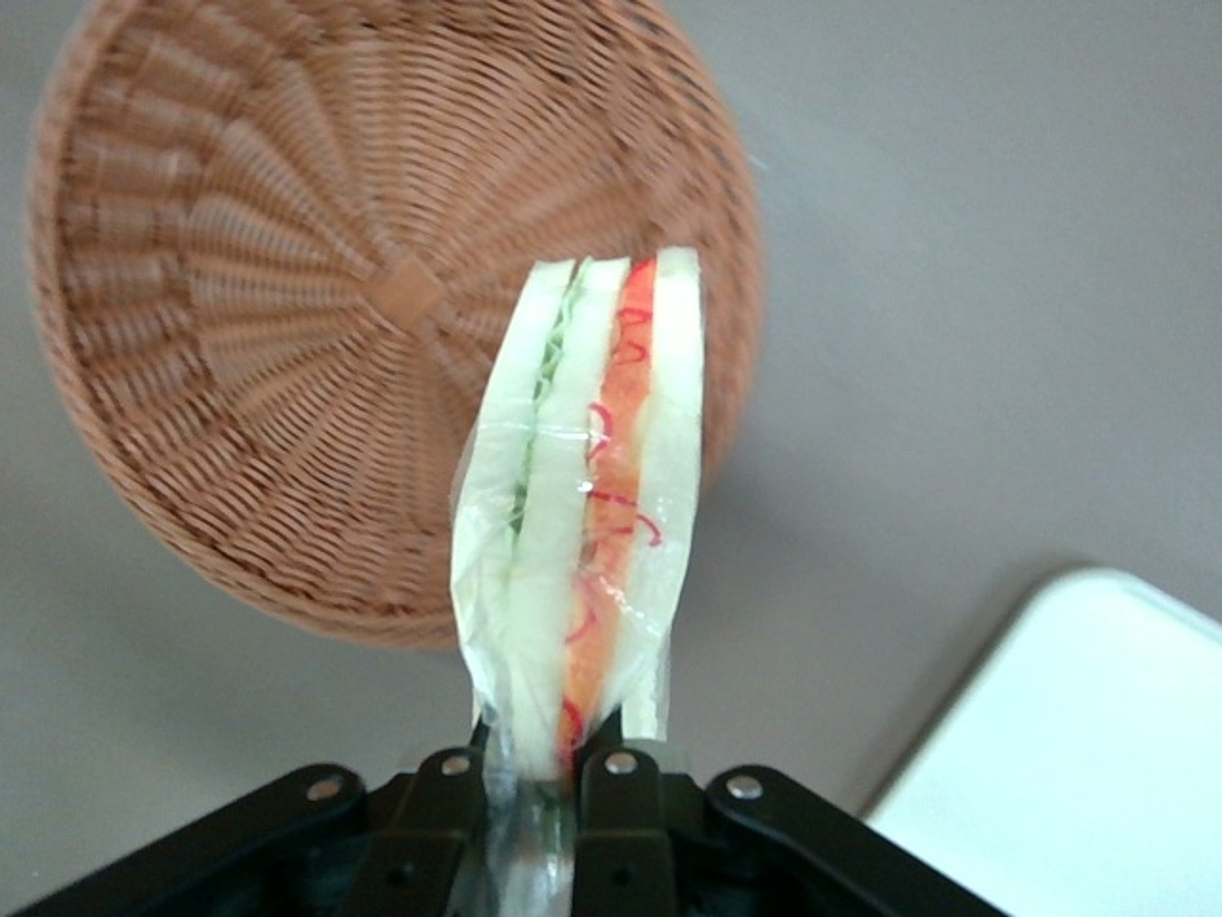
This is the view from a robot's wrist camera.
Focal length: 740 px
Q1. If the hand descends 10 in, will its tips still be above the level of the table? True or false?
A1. False

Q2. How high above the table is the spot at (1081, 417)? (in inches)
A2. Roughly 0 in

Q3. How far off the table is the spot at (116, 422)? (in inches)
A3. Roughly 2 in

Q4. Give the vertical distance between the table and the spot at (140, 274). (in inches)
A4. Roughly 1 in

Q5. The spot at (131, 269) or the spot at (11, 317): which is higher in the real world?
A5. The spot at (131, 269)

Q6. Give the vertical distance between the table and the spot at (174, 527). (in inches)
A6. Roughly 2 in

